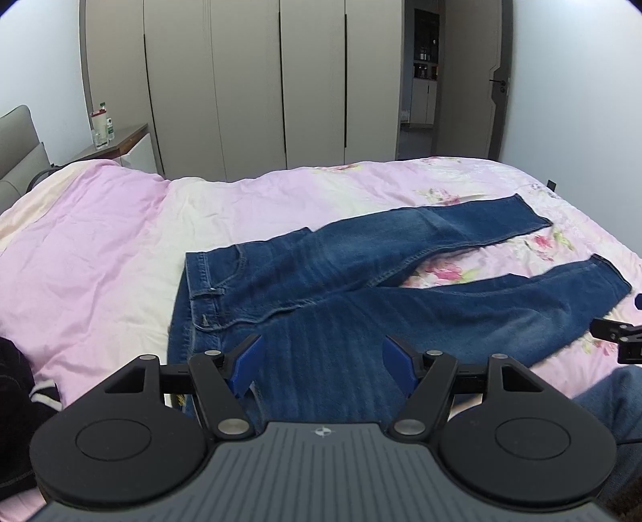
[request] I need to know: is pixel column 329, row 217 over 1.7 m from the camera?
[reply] No
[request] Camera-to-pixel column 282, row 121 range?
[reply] Around 1.75 m.
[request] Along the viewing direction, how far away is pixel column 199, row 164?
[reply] About 1.76 m.
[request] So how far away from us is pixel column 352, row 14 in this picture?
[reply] It's roughly 1.40 m from the lens.
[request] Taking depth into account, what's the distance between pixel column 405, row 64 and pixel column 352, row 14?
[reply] I get 3.01 m.
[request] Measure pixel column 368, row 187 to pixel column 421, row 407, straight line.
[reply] It comes to 0.82 m.
